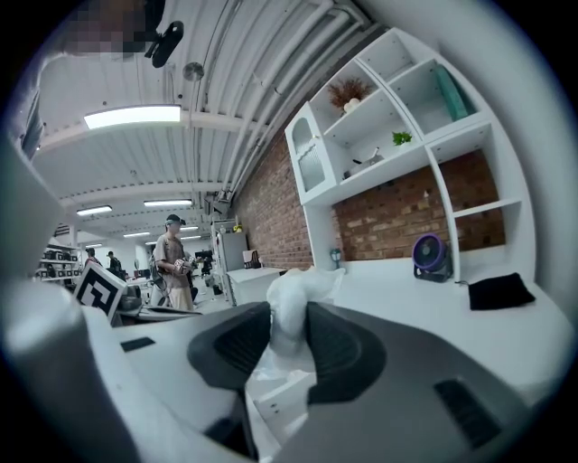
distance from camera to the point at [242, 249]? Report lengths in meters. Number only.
2.73
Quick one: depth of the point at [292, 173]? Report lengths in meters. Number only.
1.44
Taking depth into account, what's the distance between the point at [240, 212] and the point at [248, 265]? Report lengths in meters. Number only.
1.43
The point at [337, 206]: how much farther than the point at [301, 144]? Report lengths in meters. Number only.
0.20
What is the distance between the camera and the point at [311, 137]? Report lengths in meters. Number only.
0.73
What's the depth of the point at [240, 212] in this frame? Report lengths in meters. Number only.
3.21
